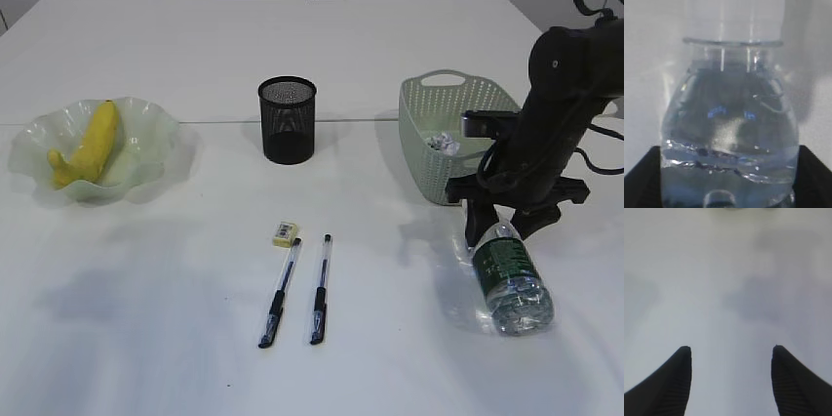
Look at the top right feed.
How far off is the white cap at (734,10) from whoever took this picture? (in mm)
128

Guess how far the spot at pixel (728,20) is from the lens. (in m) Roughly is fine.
0.13

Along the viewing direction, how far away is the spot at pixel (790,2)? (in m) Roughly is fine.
0.13

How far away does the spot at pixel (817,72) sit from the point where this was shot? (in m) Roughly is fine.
0.14

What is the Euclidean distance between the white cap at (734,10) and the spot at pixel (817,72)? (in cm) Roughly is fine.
4

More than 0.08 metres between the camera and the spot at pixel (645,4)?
yes

